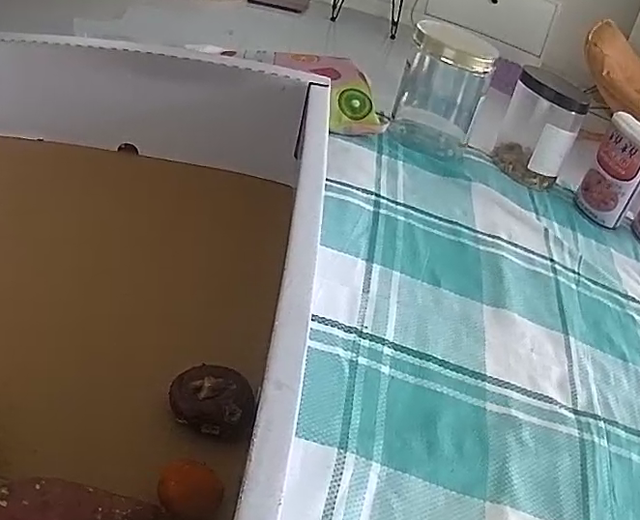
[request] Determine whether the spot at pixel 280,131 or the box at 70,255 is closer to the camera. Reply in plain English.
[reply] For the spot at pixel 280,131 versus the box at 70,255, closer to the camera is the box at 70,255.
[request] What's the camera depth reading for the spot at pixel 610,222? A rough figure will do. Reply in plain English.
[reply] The distance from the camera to the spot at pixel 610,222 is 25 in.
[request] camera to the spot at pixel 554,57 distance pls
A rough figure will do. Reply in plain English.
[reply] The picture puts the spot at pixel 554,57 at a depth of 109 in.
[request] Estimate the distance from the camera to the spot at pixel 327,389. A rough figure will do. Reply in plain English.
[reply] Looking through the camera, the spot at pixel 327,389 is about 14 in away.
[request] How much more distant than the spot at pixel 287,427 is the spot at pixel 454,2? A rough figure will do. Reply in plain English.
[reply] The distance from the camera to the spot at pixel 454,2 exceeds that to the spot at pixel 287,427 by 95 in.
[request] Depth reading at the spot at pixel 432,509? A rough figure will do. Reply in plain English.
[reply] Looking through the camera, the spot at pixel 432,509 is about 13 in away.
